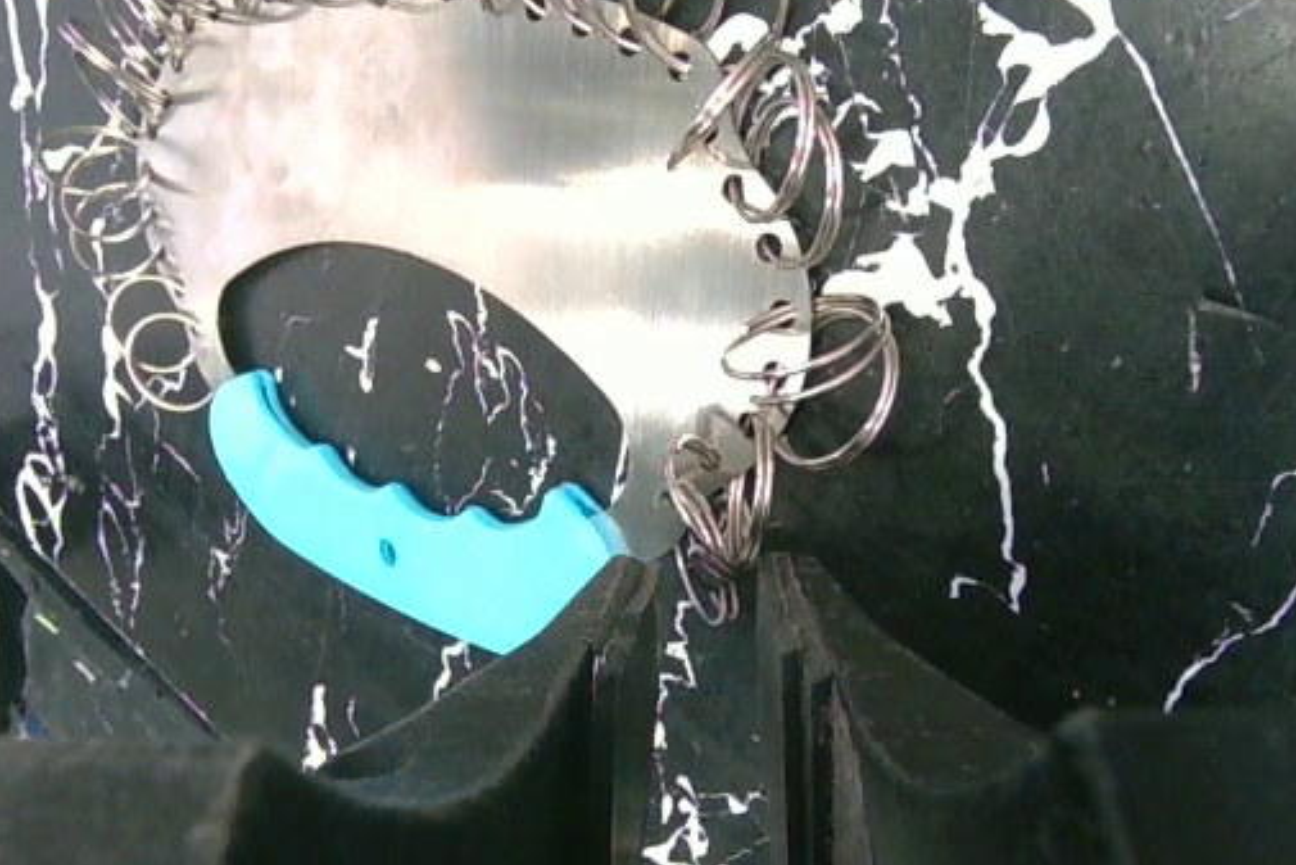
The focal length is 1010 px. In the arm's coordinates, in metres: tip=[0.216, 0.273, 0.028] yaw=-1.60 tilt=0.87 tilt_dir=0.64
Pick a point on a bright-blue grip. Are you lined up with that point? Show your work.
Bright-blue grip: at (486, 581)
Where the gripper would land, going straight down: (716, 538)
Offset right in the image ≈ -0.052 m
Offset up in the image ≈ -0.019 m
Image right, in the arm's axes = (cos(yaw), sin(yaw)) = (cos(-1.60), sin(-1.60)) = (-0.029, -1.000)
Image up, in the arm's axes = (-sin(yaw), cos(yaw)) = (1.000, -0.029)
Move = offset right × image right + offset up × image up = -0.052 × (-0.029, -1.000) + (-0.019) × (1.000, -0.029) = (-0.017, 0.053) m
New position = tip + move = (0.216, 0.273) + (-0.017, 0.053) = (0.199, 0.326) m
Distance to move = √((-0.017)² + 0.053²) = 0.056 m
Lined up (within 0.02 m)? 0.056 ≥ 0.02, so no
